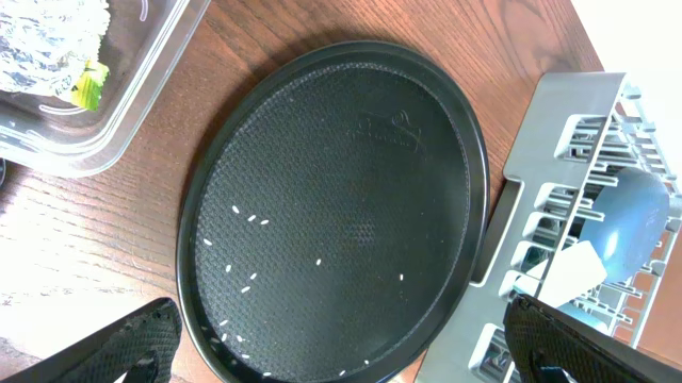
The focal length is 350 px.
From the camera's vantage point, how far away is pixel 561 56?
50.9cm

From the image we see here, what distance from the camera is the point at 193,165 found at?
255mm

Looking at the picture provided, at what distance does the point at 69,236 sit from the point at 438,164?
34.0cm

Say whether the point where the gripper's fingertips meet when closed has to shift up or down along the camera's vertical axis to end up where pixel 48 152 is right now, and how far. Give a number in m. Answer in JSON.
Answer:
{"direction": "up", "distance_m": 0.049}

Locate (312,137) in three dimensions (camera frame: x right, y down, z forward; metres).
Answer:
(-0.026, -0.047, 0.299)

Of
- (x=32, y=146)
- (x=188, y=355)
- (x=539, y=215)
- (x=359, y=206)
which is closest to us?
(x=32, y=146)

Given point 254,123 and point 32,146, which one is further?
point 254,123

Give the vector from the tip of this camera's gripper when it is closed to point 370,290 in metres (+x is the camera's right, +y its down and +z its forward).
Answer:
(0.030, 0.073, 0.279)

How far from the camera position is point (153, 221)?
0.25m

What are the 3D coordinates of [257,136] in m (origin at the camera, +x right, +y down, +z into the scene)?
(-0.067, -0.044, 0.271)

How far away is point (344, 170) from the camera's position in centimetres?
32.6

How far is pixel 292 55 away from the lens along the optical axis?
281 mm

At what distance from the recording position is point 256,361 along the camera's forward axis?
1.025ft

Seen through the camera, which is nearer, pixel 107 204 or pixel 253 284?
pixel 107 204

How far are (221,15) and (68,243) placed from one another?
0.606 feet

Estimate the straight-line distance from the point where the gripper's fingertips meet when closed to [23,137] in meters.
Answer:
0.14

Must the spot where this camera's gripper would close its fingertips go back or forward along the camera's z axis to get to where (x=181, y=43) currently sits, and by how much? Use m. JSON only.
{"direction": "forward", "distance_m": 0.058}

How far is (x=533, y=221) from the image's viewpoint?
426 millimetres

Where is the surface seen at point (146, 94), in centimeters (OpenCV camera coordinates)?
(-8.6, -4.3, 15.1)

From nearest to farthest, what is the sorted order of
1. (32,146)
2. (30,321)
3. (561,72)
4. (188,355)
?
(32,146) < (30,321) < (188,355) < (561,72)

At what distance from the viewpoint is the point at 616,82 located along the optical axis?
1.373ft

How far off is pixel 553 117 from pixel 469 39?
0.17 metres

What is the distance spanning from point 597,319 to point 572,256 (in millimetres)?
390

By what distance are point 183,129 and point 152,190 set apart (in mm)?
49

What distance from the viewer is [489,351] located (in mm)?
410

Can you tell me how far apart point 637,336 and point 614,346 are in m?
0.82

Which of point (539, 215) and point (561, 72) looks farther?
point (561, 72)
